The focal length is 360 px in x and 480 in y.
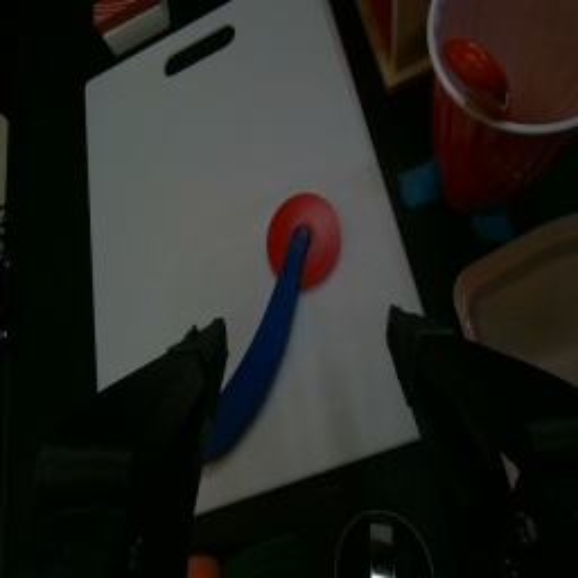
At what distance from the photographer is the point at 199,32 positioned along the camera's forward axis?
0.363m

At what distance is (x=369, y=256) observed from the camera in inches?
10.67

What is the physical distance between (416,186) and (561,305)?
11.4 centimetres

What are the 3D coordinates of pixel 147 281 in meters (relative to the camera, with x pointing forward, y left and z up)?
(0.313, 0.127, 0.004)

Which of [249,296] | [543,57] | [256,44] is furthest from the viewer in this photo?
[256,44]

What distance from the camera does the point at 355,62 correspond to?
314 mm

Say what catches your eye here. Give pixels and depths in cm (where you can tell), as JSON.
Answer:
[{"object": "white board", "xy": [204, 215], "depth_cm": 31.4}, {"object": "red cup", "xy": [502, 102]}]

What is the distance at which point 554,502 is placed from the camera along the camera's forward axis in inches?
2.72

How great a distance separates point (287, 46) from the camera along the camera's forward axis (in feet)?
1.091

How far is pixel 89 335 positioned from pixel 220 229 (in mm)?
141

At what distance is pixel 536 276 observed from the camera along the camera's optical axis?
0.787 feet

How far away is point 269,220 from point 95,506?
24.0 centimetres

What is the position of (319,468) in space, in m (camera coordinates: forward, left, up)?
(0.245, -0.020, -0.094)

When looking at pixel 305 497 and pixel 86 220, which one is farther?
pixel 86 220

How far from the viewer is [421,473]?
232 millimetres

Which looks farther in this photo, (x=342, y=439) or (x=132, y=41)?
(x=132, y=41)

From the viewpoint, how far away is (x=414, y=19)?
255mm

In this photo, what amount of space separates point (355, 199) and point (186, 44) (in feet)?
0.739
